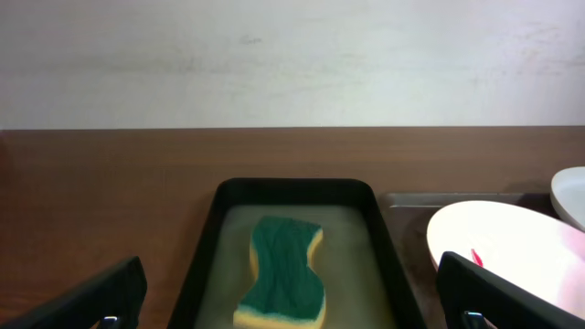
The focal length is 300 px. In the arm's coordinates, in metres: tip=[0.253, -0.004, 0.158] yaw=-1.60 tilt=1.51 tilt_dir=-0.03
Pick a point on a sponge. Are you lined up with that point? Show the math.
Sponge: at (281, 304)
Spot straight below the gripper: below the picture
Offset right in the picture: about -0.006 m
Offset up in the picture: about 0.082 m
Picture right, in the arm's axes = (cos(yaw), sin(yaw)) = (cos(-1.60), sin(-1.60)) = (-0.029, -1.000)
Picture up, in the arm's axes = (-sin(yaw), cos(yaw)) = (1.000, -0.029)
Move = offset right * picture right + offset up * picture up = -0.006 * (-0.029, -1.000) + 0.082 * (1.000, -0.029) = (0.082, 0.004) m
Goal = tip + move = (0.253, -0.004) + (0.082, 0.004) = (0.335, 0.000) m
Length of the move = sqrt(0.082^2 + 0.004^2) = 0.082 m
Lined up (within 0.02 m)? 0.082 >= 0.02, so no
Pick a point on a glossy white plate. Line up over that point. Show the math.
Glossy white plate: at (528, 247)
Spot straight below the gripper: below the picture
Offset right in the picture: about 0.270 m
Offset up in the picture: about 0.177 m
Picture right, in the arm's axes = (cos(yaw), sin(yaw)) = (cos(-1.60), sin(-1.60)) = (-0.029, -1.000)
Picture up, in the arm's axes = (-sin(yaw), cos(yaw)) = (1.000, -0.029)
Move = offset right * picture right + offset up * picture up = 0.270 * (-0.029, -1.000) + 0.177 * (1.000, -0.029) = (0.169, -0.275) m
Goal = tip + move = (0.253, -0.004) + (0.169, -0.275) = (0.422, -0.279) m
Length of the move = sqrt(0.169^2 + (-0.275)^2) = 0.323 m
Already lined up (within 0.02 m)? 0.323 >= 0.02, so no
